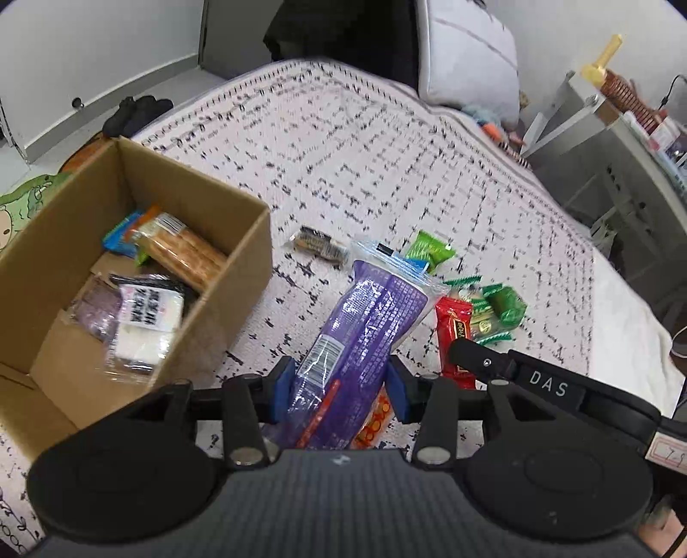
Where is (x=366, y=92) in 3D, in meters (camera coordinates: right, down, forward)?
(0.044, -0.326, 0.466)

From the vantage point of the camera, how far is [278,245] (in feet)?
0.965

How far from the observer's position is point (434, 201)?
0.386 meters

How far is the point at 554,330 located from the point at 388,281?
0.302 metres

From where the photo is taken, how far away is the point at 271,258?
0.743 feet

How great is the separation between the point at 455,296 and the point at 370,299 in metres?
0.176

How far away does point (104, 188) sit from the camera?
202 mm

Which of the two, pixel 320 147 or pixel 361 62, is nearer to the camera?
pixel 320 147

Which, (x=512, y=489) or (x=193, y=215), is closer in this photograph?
(x=512, y=489)

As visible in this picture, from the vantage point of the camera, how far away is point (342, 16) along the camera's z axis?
15.77 inches

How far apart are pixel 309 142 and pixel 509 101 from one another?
554 millimetres

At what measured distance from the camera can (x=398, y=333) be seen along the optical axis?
14.9 cm

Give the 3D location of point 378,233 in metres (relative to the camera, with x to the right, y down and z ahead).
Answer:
(0.040, -0.056, 0.332)

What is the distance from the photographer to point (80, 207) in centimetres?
18.4

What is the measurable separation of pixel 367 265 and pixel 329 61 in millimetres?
518

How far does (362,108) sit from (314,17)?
210 millimetres

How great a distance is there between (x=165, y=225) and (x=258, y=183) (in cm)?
13.3

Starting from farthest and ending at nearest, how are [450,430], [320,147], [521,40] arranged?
[521,40]
[320,147]
[450,430]

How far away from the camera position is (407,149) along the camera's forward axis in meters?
0.423

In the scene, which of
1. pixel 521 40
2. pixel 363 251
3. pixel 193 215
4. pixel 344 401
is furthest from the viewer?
pixel 521 40

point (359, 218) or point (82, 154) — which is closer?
point (359, 218)

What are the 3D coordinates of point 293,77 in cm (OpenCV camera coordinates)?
(-7.5, -33.8, 43.5)

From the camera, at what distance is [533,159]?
1.949ft
